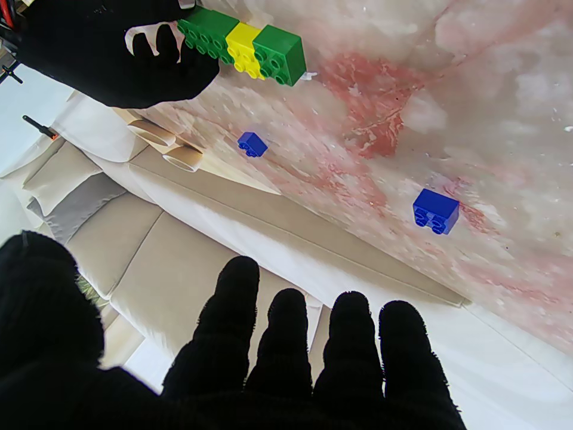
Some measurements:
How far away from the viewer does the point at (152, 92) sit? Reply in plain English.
0.281m.
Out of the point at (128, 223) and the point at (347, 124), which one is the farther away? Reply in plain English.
The point at (128, 223), it's more distant.
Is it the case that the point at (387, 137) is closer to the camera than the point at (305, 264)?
Yes.
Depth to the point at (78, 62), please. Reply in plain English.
Approximately 0.239m.
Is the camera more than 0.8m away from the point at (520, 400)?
No.
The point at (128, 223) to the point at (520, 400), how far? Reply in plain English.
I'd say 0.750m.
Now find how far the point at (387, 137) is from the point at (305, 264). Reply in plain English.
Roughly 0.316m in a straight line.
